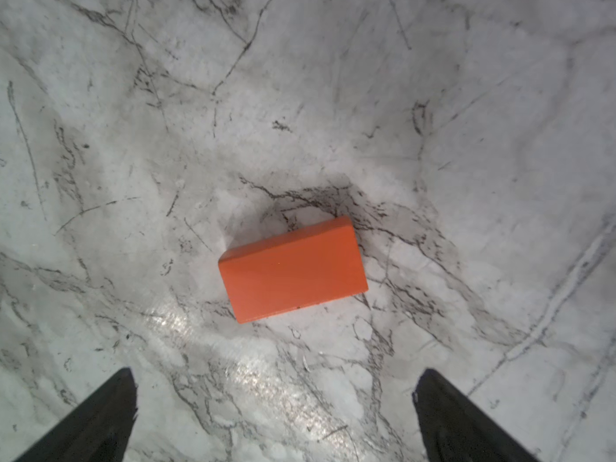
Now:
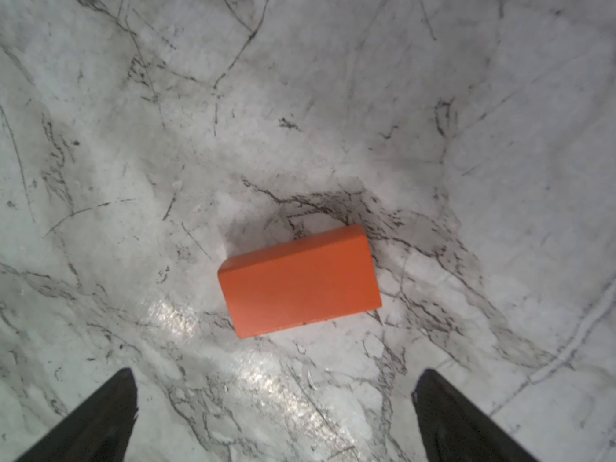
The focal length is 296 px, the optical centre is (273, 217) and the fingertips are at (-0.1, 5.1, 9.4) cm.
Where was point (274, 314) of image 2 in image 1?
[270, 301]
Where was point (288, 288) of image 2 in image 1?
[283, 275]
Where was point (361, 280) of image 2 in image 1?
[349, 267]
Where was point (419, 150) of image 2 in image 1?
[399, 147]
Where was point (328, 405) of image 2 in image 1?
[322, 386]
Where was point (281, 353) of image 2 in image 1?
[277, 338]
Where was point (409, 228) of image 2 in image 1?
[392, 219]
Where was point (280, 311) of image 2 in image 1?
[276, 298]
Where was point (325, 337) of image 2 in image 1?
[318, 322]
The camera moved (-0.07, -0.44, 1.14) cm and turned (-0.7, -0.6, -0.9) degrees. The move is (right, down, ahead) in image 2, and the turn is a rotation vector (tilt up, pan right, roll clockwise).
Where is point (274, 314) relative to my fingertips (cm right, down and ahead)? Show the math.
Match in image 1: (270, 301)
Lens distortion: small
Without the rotation = (270, 301) rotated by (0.7, 0.6, 0.9) degrees = (272, 297)
Shift in y = 297 − 314 = -17 px
Pixels from centre = 297 − 217 = 80 px
Depth = (focal length × move down − pixels from centre × move ahead) ÷ shift = (296 × (-0.44) − 80 × 1.14) ÷ (-17) = (-130.24 − 91.2) ÷ (-17) = -221.44 ÷ (-17) = 13.0 cm
Right of the camera ≈ 0.0 cm
Down from the camera ≈ 4.0 cm
Offset = (right, down, depth) − fingertips = (0.0, 4.0, 13.0) − (-0.1, 5.1, 9.4) = (0.1, -1.1, 3.6) cm
If I closed now, would that point be between the fingertips? no
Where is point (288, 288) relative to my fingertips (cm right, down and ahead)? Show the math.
Match in image 1: (283, 275)
Lens distortion: small
Without the rotation = (283, 275) rotated by (0.7, 0.6, 0.9) degrees = (285, 271)
Shift in y = 271 − 288 = -17 px
Pixels from centre = 271 − 217 = 54 px
Depth = (focal length × move down − pixels from centre × move ahead) ÷ shift = (296 × (-0.44) − 54 × 1.14) ÷ (-17) = (-130.24 − 61.56) ÷ (-17) = -191.8 ÷ (-17) = 11.3 cm
Right of the camera ≈ 0.5 cm
Down from the camera ≈ 2.5 cm
Offset = (right, down, depth) − fingertips = (0.5, 2.5, 11.3) − (-0.1, 5.1, 9.4) = (0.6, -2.6, 1.9) cm
If I closed now, would that point be between the fingertips? no
